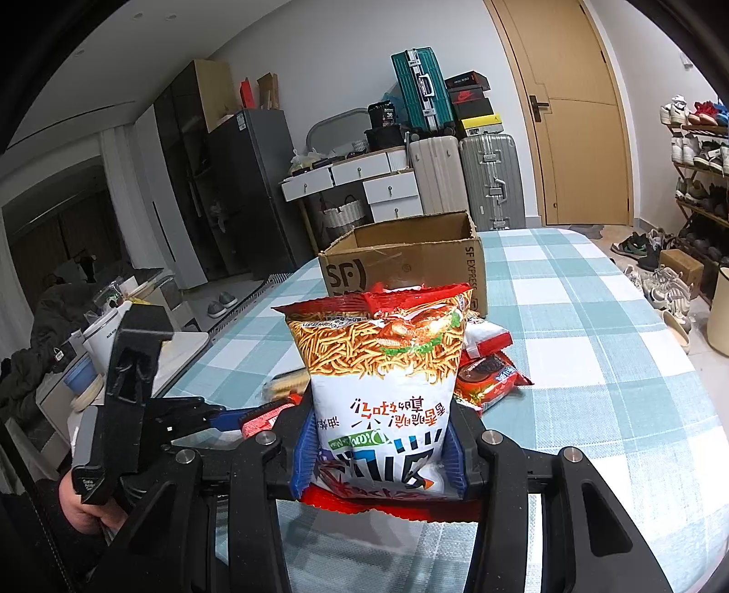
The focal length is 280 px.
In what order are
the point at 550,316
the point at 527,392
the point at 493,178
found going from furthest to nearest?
1. the point at 493,178
2. the point at 550,316
3. the point at 527,392

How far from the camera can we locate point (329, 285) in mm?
406

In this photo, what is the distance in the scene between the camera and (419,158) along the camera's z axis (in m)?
1.870

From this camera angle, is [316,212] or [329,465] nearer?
[329,465]

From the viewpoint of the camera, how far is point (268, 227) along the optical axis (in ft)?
7.784

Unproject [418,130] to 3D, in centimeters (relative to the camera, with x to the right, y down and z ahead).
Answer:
(39.4, -127.0, 183.7)

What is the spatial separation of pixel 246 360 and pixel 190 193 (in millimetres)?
3136

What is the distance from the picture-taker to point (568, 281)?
37.6cm

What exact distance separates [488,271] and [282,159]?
7.662ft

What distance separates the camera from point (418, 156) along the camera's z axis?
1.867 m

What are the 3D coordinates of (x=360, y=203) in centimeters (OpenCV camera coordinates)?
(-4.1, -79.1, 230.1)

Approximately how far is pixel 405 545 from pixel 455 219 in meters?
0.469

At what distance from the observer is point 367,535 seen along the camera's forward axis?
14.9 cm

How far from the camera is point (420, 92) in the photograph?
5.438 feet

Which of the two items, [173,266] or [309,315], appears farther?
[173,266]

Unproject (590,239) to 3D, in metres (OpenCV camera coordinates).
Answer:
(1.716, -0.475, 1.592)

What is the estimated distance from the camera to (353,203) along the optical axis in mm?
2263

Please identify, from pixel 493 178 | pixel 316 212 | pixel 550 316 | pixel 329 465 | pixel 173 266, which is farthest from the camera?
pixel 173 266

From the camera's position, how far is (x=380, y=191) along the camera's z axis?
6.875 feet

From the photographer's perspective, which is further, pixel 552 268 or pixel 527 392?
pixel 552 268

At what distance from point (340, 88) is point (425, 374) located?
271.5 cm

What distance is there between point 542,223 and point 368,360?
2615 millimetres

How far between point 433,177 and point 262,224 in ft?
4.994
